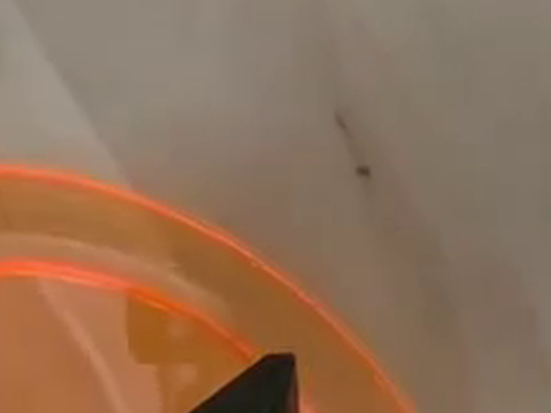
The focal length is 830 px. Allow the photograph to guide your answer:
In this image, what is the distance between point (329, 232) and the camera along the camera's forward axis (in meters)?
0.135

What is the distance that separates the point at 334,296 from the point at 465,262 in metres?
0.022

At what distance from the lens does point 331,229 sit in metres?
0.134

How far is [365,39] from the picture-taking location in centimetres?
13.0

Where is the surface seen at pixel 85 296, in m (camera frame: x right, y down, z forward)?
(-0.031, 0.015, 0.142)

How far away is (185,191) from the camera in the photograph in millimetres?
137

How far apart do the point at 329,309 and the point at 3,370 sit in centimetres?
5.7

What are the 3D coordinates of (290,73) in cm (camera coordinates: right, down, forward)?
(0.3, -2.1, 13.3)

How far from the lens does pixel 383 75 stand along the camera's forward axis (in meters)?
0.130

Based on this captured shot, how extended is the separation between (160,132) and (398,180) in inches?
1.54

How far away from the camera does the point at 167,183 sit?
0.138 m

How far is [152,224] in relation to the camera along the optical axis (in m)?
0.139

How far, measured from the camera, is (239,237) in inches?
5.39

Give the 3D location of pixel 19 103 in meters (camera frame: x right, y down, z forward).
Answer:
(-0.041, -0.016, 0.140)

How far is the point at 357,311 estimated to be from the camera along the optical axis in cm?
13.5

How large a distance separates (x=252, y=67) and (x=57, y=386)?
0.063 meters

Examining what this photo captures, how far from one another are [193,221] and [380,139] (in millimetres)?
33
